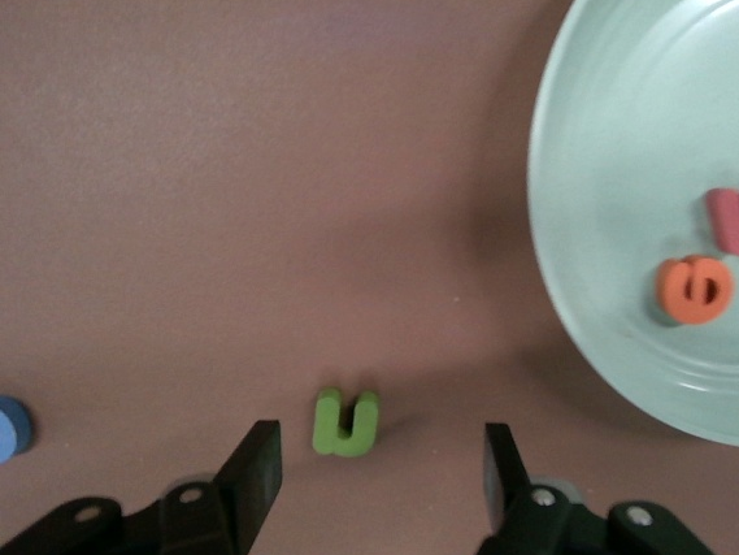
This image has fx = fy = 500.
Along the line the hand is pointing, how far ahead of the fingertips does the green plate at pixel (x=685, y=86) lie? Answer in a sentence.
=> The axial distance from the jaws to the green plate at pixel (x=685, y=86) is 0.020 metres.
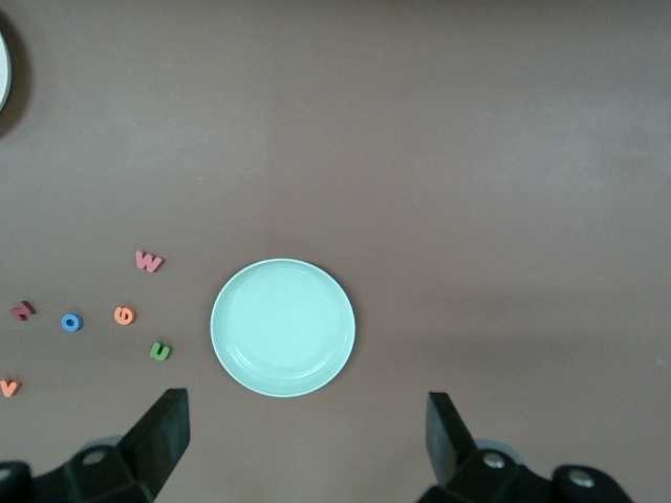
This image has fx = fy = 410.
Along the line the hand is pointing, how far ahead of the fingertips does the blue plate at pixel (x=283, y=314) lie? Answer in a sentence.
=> The axial distance from the jaws to the blue plate at pixel (x=283, y=314) is 0.406 metres.
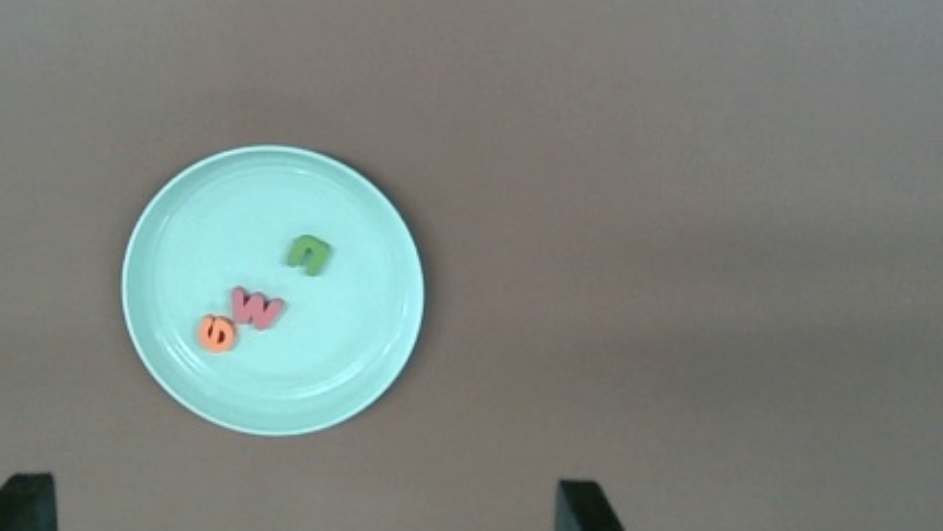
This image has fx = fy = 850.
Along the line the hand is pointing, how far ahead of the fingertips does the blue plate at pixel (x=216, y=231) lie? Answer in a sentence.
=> The axial distance from the jaws to the blue plate at pixel (x=216, y=231) is 0.409 metres.
